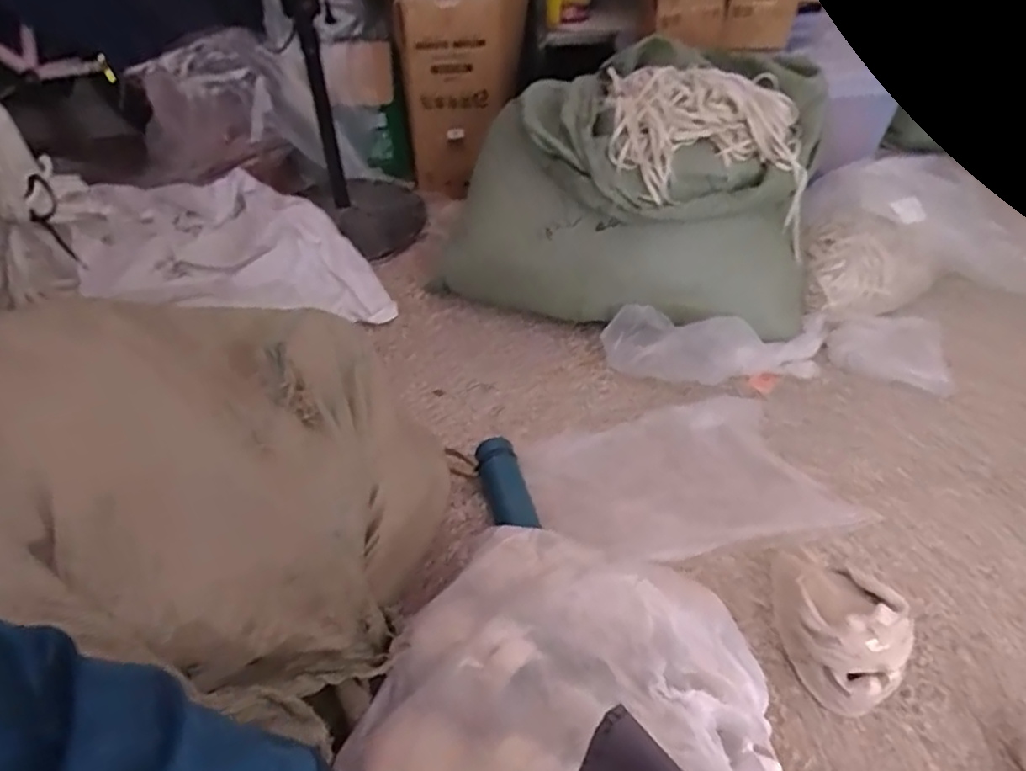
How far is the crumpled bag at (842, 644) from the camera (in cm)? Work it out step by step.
Edges: (847, 567), (847, 717)
Real size ~ 18.9 cm
Size in pixels = 717 - 567 = 150 px
Focal length ~ 650 px
Distance from the camera = focal length * real size / size in pixels = 650 * 18.9 / 150 = 81.9 cm
